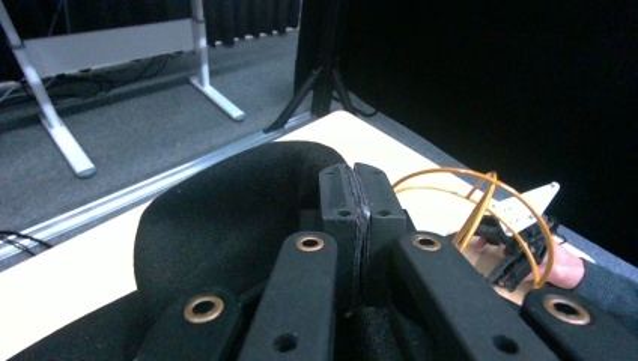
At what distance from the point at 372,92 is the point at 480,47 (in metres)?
0.56

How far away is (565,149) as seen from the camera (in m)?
1.19

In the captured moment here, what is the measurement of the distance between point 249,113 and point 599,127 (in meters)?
1.48

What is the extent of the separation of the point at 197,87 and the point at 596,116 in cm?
179.6

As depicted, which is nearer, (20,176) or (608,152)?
(608,152)

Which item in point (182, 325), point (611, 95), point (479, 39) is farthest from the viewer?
point (479, 39)

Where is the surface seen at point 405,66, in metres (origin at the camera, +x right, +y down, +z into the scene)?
(0.393, -0.518, 1.482)

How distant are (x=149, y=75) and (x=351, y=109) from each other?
1194 mm

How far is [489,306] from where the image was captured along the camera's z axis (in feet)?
0.18

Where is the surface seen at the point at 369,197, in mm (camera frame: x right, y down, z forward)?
(14, 5, 91)

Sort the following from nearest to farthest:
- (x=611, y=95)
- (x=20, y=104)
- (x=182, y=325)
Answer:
(x=182, y=325) → (x=611, y=95) → (x=20, y=104)

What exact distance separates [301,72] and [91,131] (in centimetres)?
101.2

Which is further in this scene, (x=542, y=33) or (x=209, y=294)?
(x=542, y=33)

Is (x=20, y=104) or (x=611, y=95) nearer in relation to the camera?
(x=611, y=95)

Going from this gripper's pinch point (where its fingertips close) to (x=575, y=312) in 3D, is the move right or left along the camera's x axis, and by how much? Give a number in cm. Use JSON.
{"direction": "right", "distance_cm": 3.5}

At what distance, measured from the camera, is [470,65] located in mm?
1287

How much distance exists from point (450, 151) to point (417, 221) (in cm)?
106.8

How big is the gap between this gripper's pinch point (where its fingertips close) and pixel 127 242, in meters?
0.45

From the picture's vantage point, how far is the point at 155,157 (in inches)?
55.73

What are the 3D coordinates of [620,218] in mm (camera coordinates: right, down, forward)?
(1078, 136, 1159)

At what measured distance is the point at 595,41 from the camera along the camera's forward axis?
1.00 meters

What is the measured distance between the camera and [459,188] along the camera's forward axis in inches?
25.95

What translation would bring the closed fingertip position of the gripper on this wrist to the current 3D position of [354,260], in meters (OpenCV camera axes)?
(0.000, 0.013, -0.028)

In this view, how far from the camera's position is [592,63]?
103.0 cm

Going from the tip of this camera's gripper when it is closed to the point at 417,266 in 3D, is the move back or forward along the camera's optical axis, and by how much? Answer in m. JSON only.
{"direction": "back", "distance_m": 0.046}

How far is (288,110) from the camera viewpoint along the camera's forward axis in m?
1.65

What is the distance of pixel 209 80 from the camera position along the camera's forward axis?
75.97 inches
